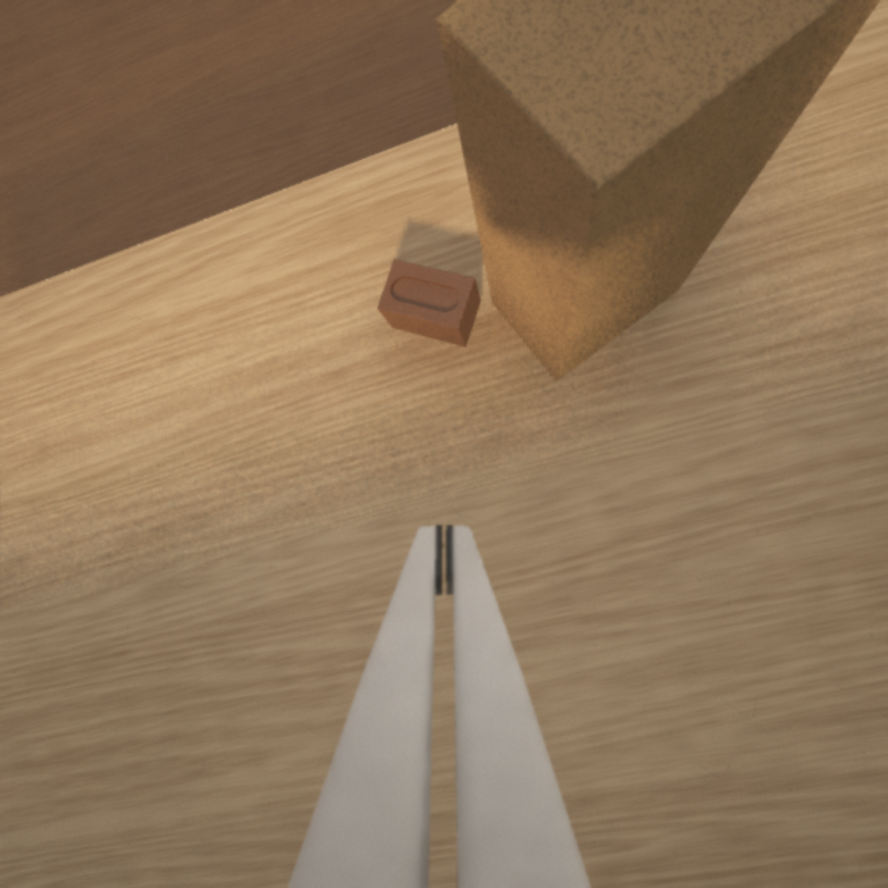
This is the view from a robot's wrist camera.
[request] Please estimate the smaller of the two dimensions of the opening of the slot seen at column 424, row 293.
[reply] Approx. 0.8in.
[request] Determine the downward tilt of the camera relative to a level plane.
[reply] Approx. 78 degrees.
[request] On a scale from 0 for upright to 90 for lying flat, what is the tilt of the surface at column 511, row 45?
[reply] Approx. 90 degrees.
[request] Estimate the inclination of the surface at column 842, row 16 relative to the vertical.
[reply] Approx. 0 degrees.
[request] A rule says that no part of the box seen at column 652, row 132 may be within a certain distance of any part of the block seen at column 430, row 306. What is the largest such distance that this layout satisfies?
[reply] Approx. 0.4in.
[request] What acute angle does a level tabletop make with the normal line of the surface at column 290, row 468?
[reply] Approx. 90 degrees.
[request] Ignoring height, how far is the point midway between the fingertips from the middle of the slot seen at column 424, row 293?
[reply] Approx. 6.6in.
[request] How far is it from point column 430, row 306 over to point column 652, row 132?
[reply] Approx. 8.8in.
